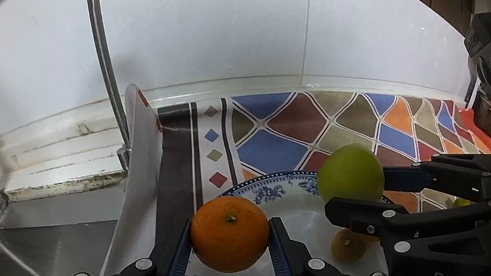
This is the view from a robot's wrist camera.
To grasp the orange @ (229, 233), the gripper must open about 0.038 m.
